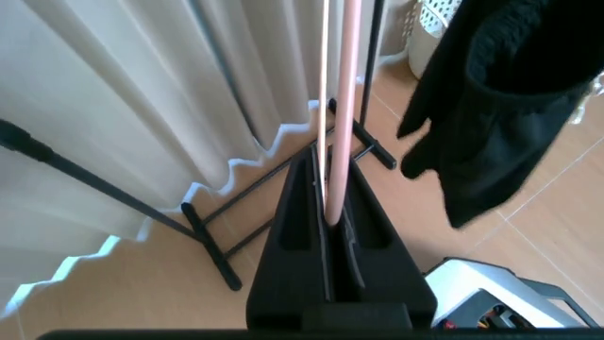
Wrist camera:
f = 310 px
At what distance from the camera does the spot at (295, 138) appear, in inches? ~52.7 inches
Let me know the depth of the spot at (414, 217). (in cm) ~114.5 centimeters
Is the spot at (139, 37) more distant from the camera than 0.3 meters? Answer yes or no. yes
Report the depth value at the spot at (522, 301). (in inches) ~30.2 inches
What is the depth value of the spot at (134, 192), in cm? ~105.4 centimeters
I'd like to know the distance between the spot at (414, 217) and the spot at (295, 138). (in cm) ~57.8 centimeters
